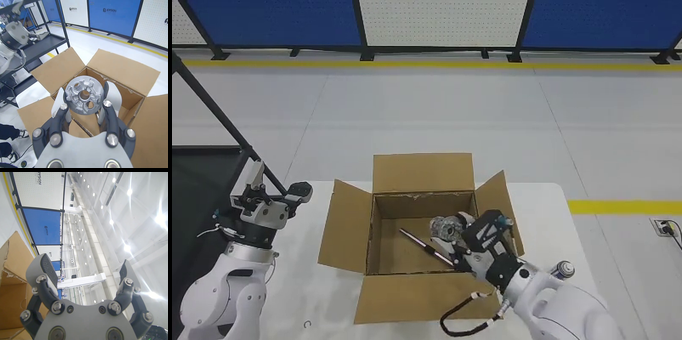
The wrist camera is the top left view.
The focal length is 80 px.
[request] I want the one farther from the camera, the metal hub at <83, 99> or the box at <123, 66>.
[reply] the box
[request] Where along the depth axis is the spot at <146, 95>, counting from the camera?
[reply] ~26.8 cm
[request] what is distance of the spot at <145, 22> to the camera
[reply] ~143.1 cm
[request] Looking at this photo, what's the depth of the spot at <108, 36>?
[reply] ~216.6 cm
